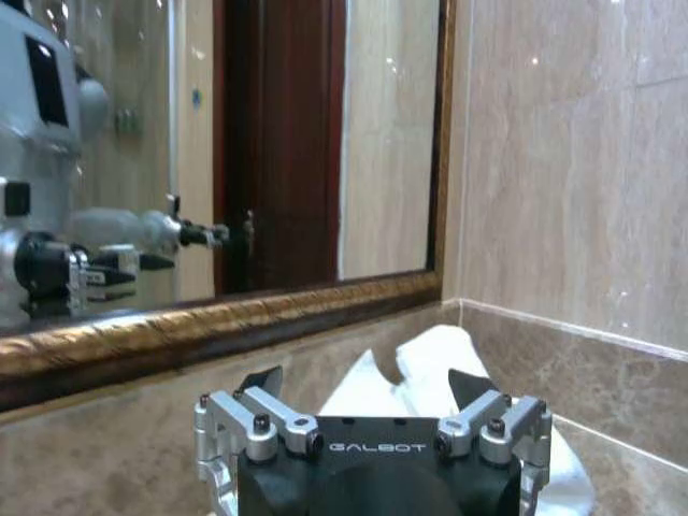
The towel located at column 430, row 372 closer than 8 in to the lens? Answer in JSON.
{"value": false}
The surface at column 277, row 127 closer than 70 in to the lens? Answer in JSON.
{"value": true}
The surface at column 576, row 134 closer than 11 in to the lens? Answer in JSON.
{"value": false}
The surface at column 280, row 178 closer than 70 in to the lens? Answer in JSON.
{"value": true}
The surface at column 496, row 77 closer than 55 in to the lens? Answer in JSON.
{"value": true}
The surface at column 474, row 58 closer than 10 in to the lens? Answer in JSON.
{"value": false}
